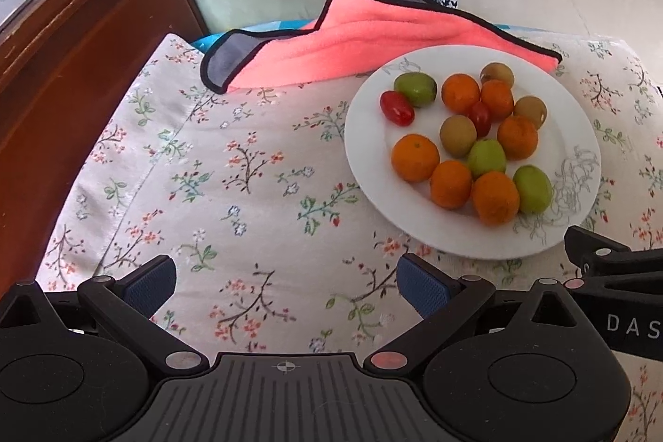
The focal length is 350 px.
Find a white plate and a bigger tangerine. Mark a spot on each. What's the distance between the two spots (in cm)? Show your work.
White plate: at (567, 155), depth ≈ 20.0 cm
Bigger tangerine: at (416, 156), depth ≈ 21.5 cm
Offset in the image plane ≈ 12.5 cm
Depth offset = 21.5 - 20.0 = 1.5 cm
Straight-line distance = sqrt(offset in the image plane^2 + depth offset^2) = sqrt(12.5^2 + 1.5^2) = 12.6 cm
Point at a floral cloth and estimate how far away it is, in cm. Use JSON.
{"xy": [240, 184], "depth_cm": 26.9}
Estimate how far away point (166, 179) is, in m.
0.299
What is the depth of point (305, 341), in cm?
19.2
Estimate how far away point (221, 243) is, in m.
0.246
